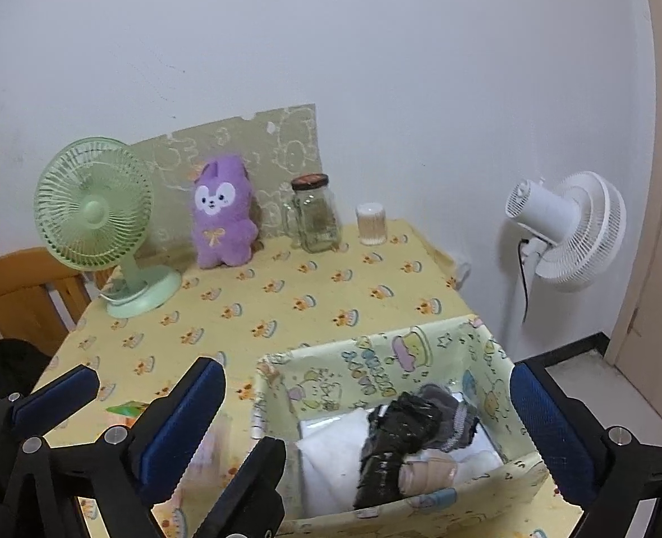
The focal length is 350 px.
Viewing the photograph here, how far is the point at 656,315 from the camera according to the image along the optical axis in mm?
789

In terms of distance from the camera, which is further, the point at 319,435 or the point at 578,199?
the point at 578,199

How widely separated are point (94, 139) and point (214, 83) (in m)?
0.304

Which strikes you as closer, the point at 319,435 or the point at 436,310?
the point at 319,435

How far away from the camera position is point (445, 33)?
59.7cm

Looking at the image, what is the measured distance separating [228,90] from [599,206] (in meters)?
0.811

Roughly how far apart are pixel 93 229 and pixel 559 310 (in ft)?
4.230

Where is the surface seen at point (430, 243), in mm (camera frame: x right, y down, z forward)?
(245, -64, 830)

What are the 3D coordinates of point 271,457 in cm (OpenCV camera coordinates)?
(-2.1, 6.2, 10.1)

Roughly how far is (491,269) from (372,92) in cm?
56.6

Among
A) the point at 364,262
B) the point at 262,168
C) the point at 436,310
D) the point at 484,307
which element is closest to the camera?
the point at 436,310

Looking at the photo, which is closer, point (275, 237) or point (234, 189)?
point (234, 189)

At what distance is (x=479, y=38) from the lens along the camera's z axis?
1.970ft

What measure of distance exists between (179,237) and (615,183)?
49.28 inches

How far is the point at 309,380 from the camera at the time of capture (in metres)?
0.293

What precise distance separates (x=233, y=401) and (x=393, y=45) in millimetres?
707

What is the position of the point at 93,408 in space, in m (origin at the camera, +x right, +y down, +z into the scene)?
(-0.333, 0.190, 0.367)

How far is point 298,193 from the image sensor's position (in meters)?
0.636

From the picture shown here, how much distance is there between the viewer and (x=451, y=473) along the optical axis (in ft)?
0.669

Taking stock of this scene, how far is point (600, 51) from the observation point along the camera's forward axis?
59.1cm

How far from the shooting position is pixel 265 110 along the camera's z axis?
0.658 meters

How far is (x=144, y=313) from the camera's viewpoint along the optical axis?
0.569m

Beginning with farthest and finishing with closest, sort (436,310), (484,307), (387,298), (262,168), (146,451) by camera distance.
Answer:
(484,307)
(262,168)
(387,298)
(436,310)
(146,451)
